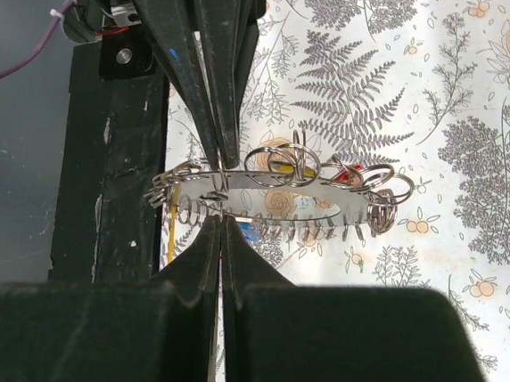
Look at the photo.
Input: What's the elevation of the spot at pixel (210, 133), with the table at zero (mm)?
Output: Its height is 191 mm.
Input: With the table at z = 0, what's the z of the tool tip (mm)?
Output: The tips are 172 mm up.
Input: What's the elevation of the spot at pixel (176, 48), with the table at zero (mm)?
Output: Its height is 213 mm.
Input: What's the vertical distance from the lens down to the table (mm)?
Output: The camera is at 316 mm.
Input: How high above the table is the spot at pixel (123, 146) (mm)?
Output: Its height is 0 mm.
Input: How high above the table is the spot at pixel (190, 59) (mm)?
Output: Its height is 210 mm.
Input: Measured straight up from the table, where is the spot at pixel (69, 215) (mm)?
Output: It's 0 mm up.
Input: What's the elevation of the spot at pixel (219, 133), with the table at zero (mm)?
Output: Its height is 188 mm.
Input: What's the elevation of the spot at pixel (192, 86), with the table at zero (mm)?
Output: It's 204 mm up.
